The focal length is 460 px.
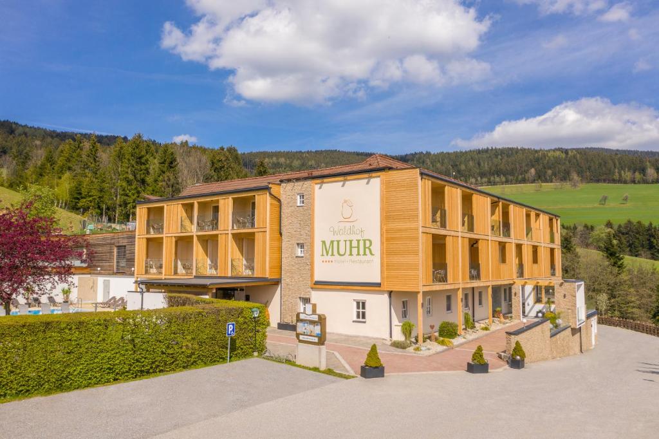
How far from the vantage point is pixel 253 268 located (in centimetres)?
2792

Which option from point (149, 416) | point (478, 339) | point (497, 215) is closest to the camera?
point (149, 416)

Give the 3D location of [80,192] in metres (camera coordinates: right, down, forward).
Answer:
(-38.86, -4.26, 71.81)

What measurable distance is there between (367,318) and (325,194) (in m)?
7.12

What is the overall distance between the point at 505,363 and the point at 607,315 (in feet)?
127

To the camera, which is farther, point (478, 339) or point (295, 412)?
point (478, 339)

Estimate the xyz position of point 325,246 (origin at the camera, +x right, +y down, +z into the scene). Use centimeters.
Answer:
(-19, 149, 2516)

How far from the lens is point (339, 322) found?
24.2 metres

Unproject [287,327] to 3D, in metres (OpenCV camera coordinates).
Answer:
(-2.31, 6.00, 25.66)

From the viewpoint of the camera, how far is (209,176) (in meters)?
70.2

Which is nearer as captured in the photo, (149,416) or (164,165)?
(149,416)

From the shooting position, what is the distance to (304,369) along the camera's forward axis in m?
15.5

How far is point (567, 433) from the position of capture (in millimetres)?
10336

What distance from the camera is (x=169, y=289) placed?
27.7 metres

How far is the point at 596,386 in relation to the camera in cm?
1587

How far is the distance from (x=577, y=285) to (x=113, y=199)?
6406 cm

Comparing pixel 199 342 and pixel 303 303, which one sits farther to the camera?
pixel 303 303

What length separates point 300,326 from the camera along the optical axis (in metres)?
16.4

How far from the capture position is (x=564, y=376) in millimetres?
17375

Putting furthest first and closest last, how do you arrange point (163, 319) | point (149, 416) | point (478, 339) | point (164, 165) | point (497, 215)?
1. point (164, 165)
2. point (497, 215)
3. point (478, 339)
4. point (163, 319)
5. point (149, 416)

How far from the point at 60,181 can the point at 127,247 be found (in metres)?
50.1

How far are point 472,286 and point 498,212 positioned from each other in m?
7.69

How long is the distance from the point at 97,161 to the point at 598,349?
77607 millimetres
